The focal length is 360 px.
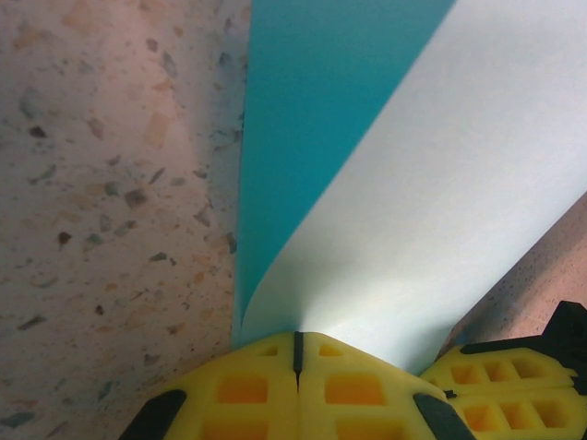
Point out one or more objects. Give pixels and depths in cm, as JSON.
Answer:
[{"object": "paper", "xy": [441, 202], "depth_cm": 10.8}]

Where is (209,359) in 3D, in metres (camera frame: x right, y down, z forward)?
(-0.019, 0.031, 0.079)

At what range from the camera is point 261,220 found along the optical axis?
0.07 meters

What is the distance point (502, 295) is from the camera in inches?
7.33

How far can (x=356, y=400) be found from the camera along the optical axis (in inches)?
2.81

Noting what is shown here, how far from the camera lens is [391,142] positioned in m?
0.09

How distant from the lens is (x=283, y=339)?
8.4cm

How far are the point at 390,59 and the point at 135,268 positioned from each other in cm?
6.5

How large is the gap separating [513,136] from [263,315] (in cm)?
9.3

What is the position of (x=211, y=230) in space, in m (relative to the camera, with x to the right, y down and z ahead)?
(-0.016, 0.002, 0.069)

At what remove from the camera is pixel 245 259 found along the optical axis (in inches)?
2.99

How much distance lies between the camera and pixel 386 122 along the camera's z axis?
3.24 inches

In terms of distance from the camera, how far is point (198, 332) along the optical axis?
0.245 ft

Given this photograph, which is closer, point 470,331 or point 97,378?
point 97,378

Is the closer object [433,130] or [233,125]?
[233,125]

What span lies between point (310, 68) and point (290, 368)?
0.06 m

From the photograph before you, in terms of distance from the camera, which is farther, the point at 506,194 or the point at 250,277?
the point at 506,194

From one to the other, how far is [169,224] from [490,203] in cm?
11.0
